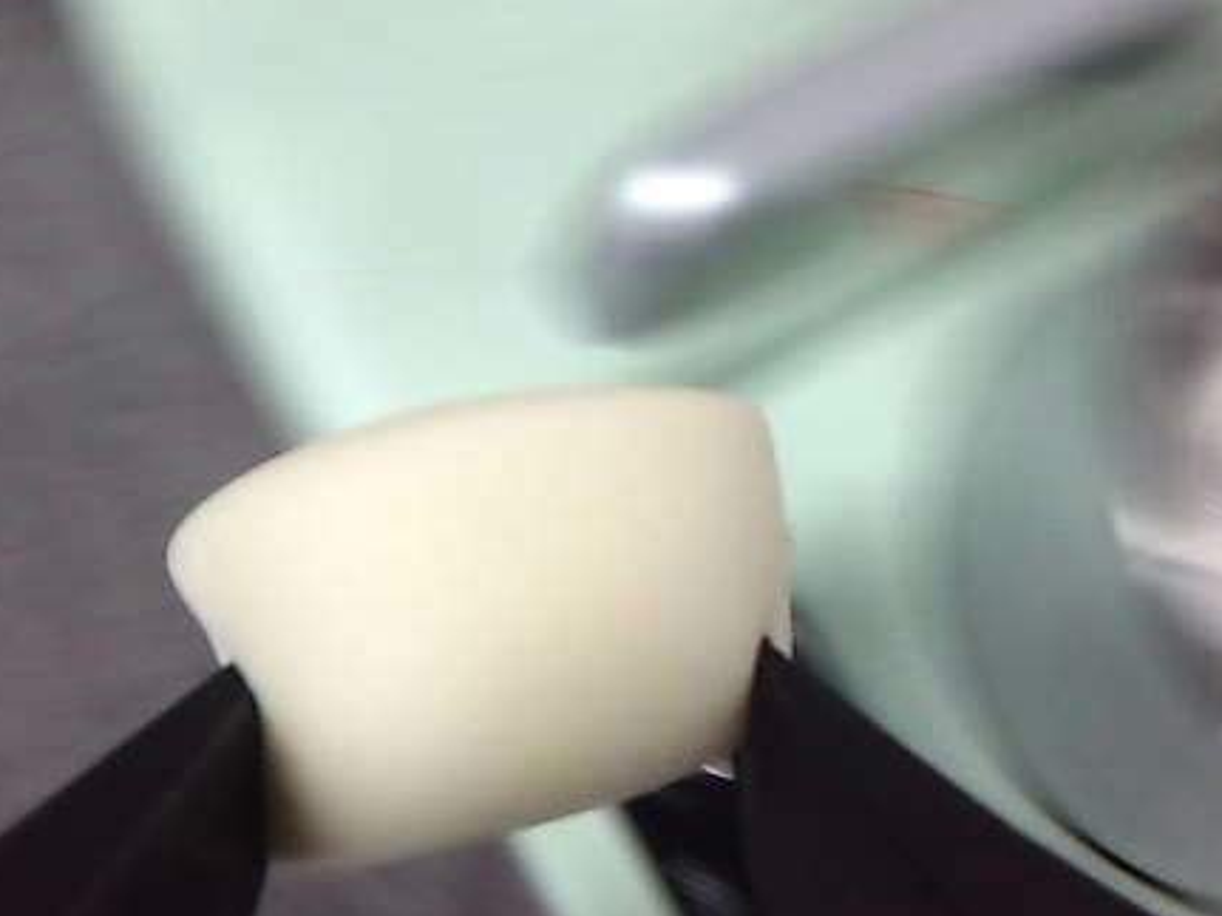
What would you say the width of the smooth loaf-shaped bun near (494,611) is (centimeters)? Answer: 3.5 cm.
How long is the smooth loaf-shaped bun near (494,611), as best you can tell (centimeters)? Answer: 5.0 cm.
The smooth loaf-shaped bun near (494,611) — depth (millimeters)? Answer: 105 mm.
